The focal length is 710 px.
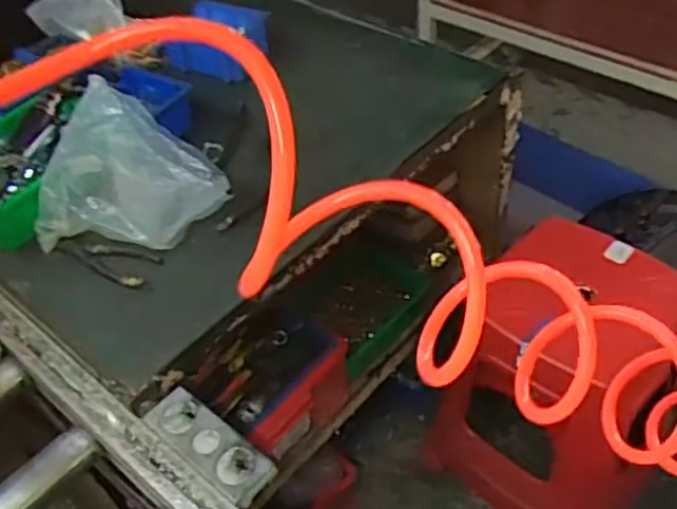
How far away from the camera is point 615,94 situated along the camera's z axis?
232.3 cm

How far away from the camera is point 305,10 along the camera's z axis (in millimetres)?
1309

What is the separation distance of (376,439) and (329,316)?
0.40 meters

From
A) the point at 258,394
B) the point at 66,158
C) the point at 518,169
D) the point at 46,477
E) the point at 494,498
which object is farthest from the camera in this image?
the point at 518,169

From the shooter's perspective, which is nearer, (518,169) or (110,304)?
(110,304)

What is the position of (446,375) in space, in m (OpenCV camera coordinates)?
(0.052, 0.058, 0.346)

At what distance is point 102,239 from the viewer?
92.7cm

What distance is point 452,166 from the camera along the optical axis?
4.191 ft

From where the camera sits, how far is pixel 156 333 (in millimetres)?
835

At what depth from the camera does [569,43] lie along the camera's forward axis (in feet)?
5.56

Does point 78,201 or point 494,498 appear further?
point 494,498

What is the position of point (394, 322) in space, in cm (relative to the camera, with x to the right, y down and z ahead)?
(10.6, 12.7, 133.7)

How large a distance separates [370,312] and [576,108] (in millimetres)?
1413

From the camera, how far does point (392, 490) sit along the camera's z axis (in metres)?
1.47

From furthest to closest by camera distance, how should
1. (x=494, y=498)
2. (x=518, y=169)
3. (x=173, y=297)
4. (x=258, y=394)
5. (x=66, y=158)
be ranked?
(x=518, y=169), (x=494, y=498), (x=258, y=394), (x=66, y=158), (x=173, y=297)

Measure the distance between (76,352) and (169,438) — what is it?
178 millimetres

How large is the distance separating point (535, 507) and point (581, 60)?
1065 millimetres

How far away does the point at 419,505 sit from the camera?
144.6 cm

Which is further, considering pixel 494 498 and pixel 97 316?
pixel 494 498

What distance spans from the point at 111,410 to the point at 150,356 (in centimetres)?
7.4

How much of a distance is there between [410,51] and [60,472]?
789 millimetres

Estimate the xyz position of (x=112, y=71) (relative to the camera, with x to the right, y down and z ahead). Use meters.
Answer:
(-0.388, -0.314, 1.225)

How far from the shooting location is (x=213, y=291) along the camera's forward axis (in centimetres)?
86.3
